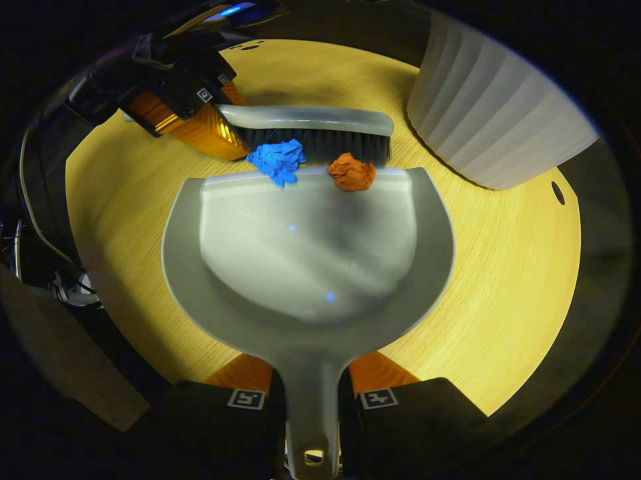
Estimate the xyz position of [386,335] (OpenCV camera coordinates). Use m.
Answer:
(0.040, 0.064, 0.112)

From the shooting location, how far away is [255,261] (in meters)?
0.161

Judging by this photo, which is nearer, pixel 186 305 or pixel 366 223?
pixel 186 305

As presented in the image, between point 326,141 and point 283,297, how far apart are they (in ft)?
0.481

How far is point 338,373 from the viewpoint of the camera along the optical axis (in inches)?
3.54

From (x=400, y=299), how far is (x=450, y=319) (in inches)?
3.09

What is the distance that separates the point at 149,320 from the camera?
0.163 metres

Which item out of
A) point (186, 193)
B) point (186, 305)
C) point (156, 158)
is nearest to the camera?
point (186, 305)

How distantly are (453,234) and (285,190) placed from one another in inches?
5.30

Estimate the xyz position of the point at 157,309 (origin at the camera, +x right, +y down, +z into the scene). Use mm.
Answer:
(-171, 82, 166)

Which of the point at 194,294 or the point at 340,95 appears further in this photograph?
the point at 340,95

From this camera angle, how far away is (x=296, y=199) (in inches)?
6.71

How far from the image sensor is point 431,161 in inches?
8.06

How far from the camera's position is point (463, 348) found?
0.500 ft

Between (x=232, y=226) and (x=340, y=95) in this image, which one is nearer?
(x=232, y=226)

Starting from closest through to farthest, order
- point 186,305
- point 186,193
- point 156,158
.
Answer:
point 186,305
point 186,193
point 156,158

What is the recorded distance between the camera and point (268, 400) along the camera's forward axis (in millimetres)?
64

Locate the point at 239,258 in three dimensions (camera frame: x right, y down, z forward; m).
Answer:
(-0.064, 0.016, 0.161)

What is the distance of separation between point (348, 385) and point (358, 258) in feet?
0.344

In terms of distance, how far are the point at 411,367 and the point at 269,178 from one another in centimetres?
23.2

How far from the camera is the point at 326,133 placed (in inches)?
6.22

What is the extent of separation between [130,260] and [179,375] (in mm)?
163

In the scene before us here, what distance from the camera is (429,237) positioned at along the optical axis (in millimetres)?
149
